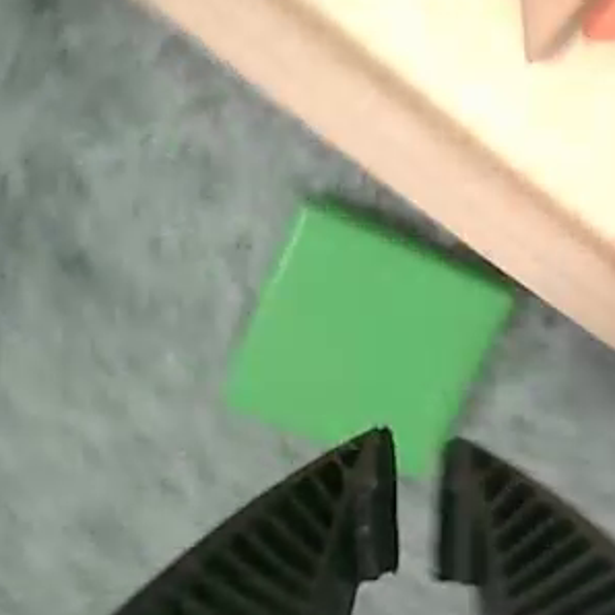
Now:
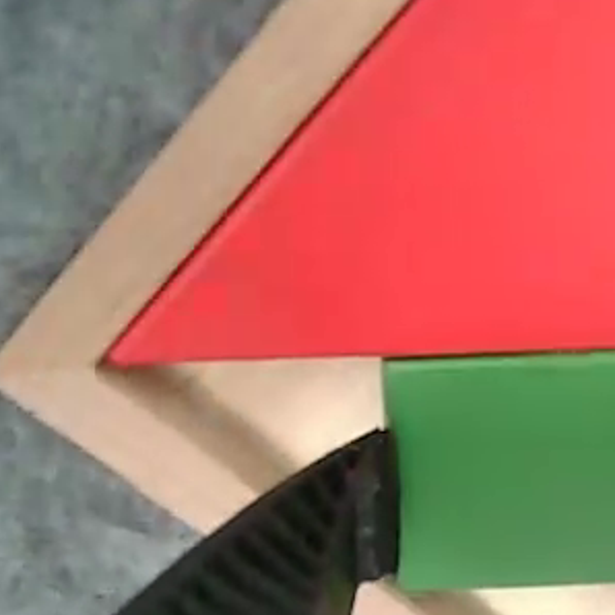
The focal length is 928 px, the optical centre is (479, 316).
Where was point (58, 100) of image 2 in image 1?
out of view
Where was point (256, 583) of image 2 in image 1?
on the gripper
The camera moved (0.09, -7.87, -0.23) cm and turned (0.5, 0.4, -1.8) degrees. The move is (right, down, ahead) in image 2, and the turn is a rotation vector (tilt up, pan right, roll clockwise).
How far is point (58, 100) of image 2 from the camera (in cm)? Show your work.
In image 1: out of view, so can't triangulate
Depth by eye: about 11.3 cm
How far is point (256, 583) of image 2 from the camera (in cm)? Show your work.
In image 1: it moves with the camera, so can't triangulate
Depth by eye: about 9.6 cm
